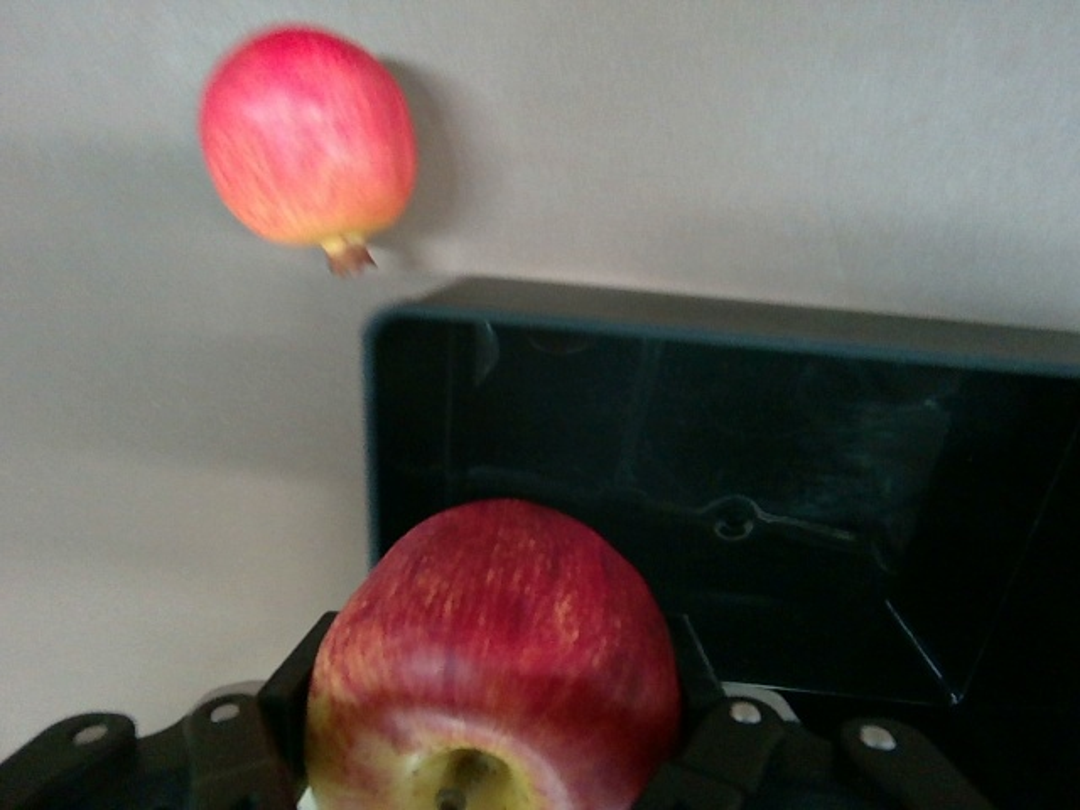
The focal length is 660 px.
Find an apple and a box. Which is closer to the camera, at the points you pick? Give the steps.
Apple: at (496, 674), depth ≈ 10.6 cm
Box: at (837, 493), depth ≈ 32.6 cm
Compare the depths: 10.6 < 32.6
Closer to the camera: apple
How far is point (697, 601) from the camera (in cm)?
35.5
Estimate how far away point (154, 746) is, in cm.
10.8
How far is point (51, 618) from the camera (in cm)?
39.6
